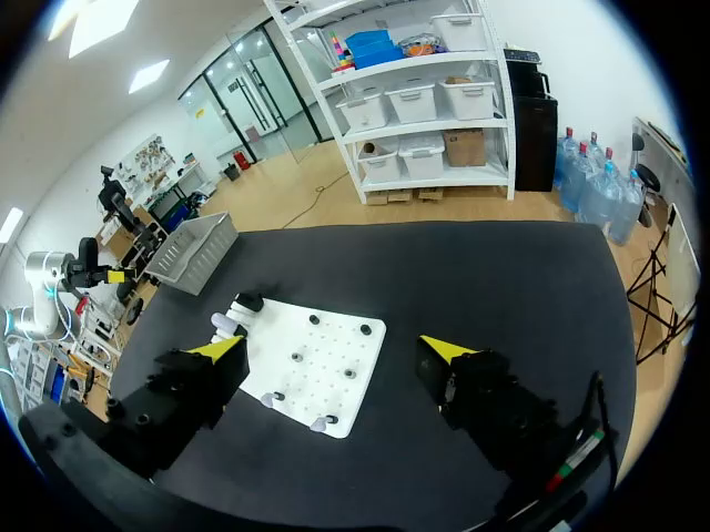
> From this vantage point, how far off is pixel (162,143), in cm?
Around 302.4 cm.
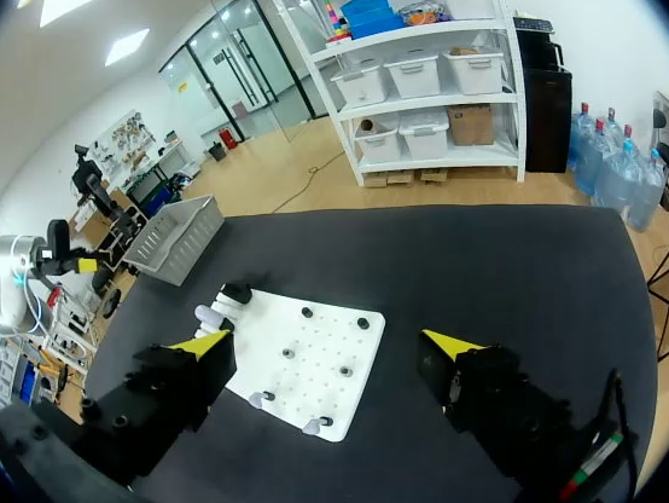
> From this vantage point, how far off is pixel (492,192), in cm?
Around 130.9 cm.
